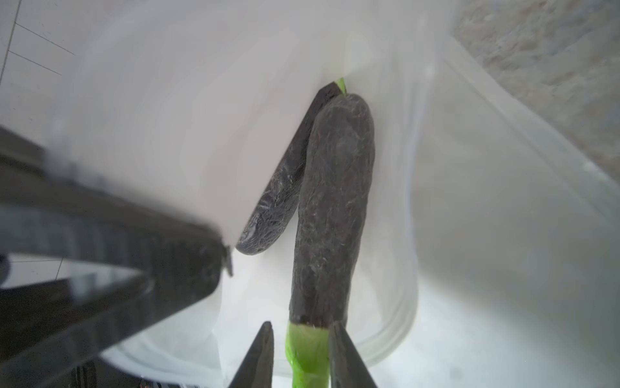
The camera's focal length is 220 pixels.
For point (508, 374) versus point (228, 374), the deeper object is point (228, 374).
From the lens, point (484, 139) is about 15.3 cm away.
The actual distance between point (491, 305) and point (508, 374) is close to 3.7 cm.
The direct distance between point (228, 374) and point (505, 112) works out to 33.7 cm.
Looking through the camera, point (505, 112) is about 15.0 cm away.
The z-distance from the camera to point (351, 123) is 12.3 cm.
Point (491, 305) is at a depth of 14.0 cm.
